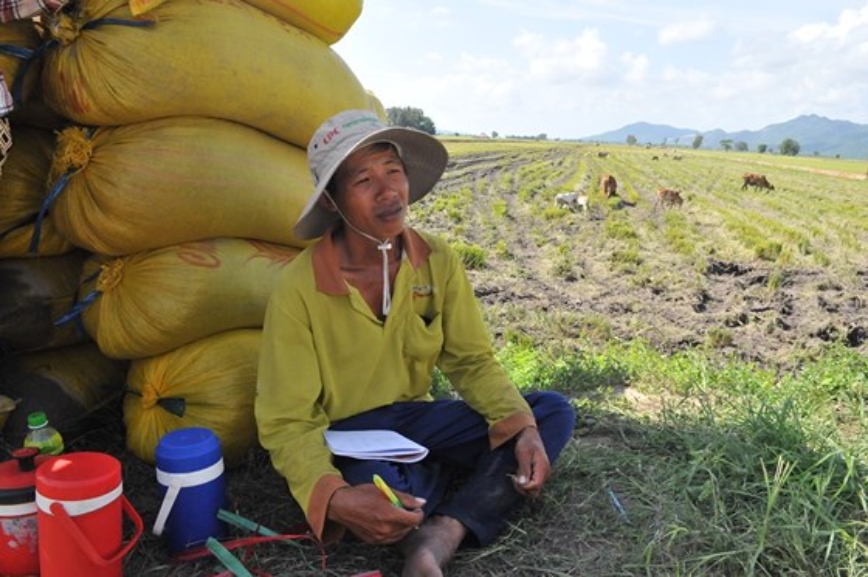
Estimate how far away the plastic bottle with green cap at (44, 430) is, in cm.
229.0
